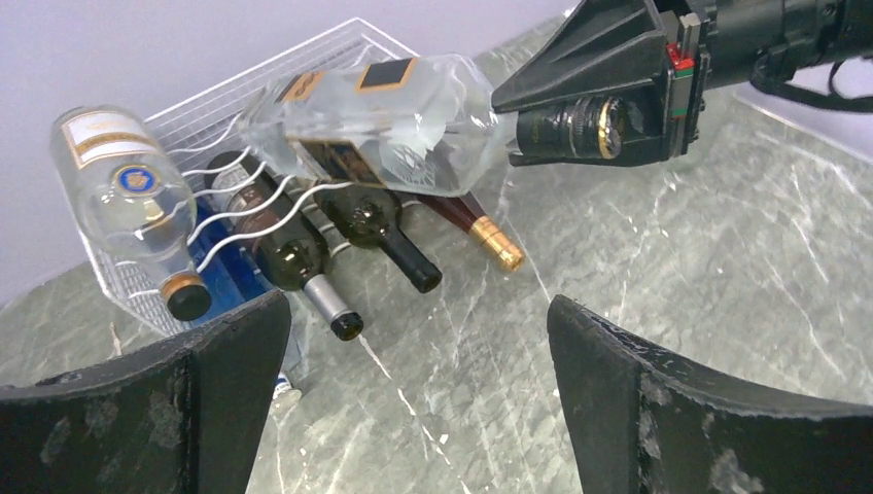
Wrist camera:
Give the coordinates of the small paper label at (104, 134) relative to where the fingertips meet when the gripper is closed, in inches, camera axes x right, y down, z forward.
Answer:
(-11.2, -4.7, 9.3)
